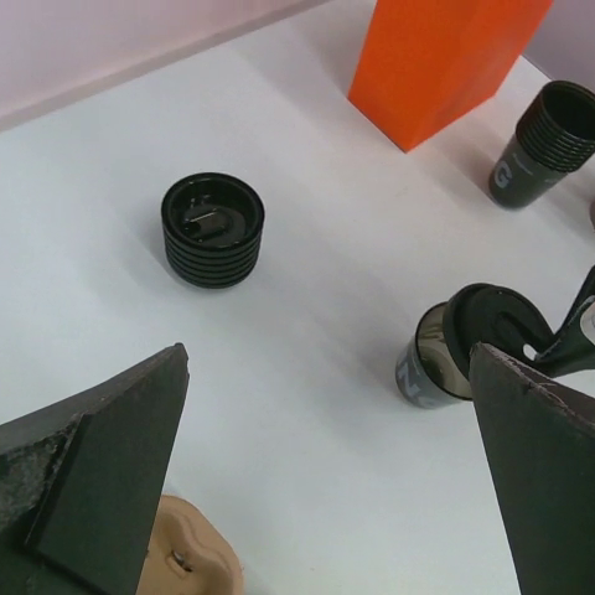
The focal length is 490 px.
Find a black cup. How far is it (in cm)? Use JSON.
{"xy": [536, 154], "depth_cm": 52.5}
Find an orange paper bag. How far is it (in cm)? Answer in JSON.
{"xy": [436, 56], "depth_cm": 50.8}
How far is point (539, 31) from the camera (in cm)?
81.1
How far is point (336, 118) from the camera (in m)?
0.62
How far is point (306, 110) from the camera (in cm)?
61.1
